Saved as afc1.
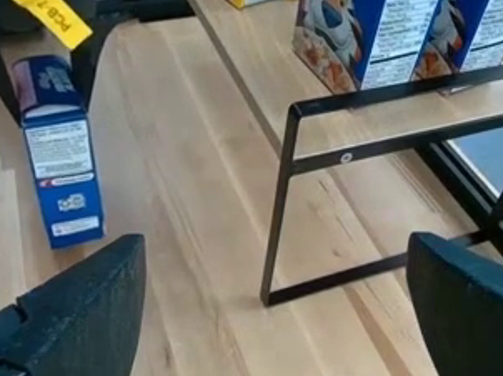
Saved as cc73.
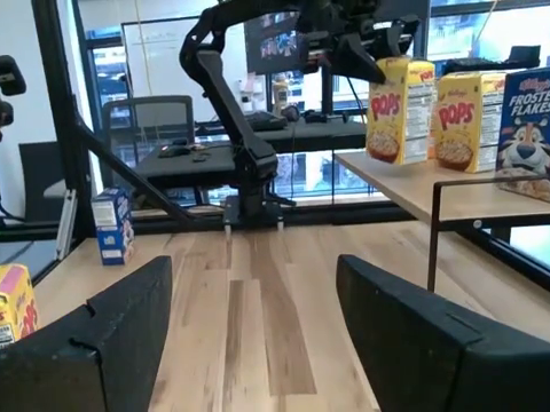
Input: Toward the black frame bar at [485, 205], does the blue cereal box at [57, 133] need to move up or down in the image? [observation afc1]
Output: Down.
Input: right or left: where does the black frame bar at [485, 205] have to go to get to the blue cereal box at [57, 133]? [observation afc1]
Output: Left.
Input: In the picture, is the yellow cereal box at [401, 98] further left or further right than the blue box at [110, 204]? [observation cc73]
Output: Right.
